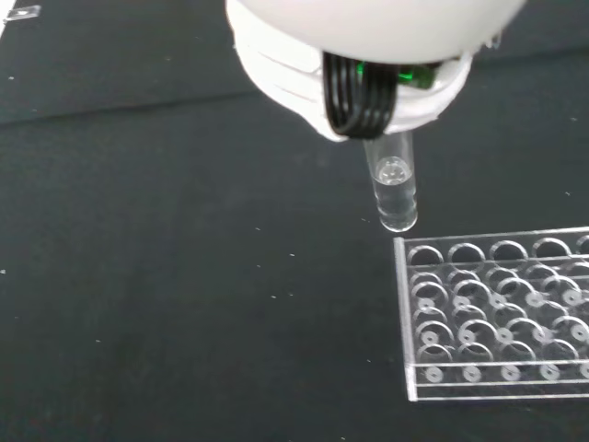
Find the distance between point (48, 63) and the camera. I'd estimate 62.1 cm.
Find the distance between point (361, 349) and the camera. I'd estimate 39.3 cm.
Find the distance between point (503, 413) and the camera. I'd estimate 35.5 cm.
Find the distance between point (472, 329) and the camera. I'd estimate 38.4 cm.
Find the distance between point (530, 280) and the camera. I'd estimate 39.6 cm.
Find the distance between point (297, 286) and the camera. I'd estimate 42.6 cm.
